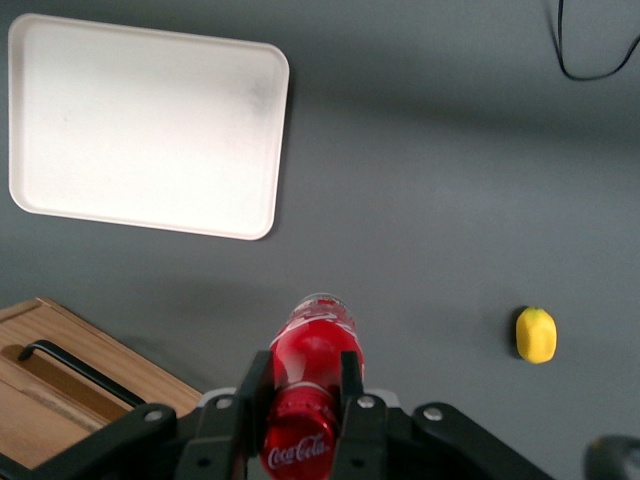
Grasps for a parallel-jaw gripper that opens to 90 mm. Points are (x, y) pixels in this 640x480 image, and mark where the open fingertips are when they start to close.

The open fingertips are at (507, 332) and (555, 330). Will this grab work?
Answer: Yes

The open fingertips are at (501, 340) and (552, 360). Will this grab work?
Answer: Yes

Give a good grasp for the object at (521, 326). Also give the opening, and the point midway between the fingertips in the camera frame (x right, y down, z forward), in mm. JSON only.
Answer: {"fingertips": [[502, 331], [560, 331]], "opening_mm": 86, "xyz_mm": [305, 135, 564]}

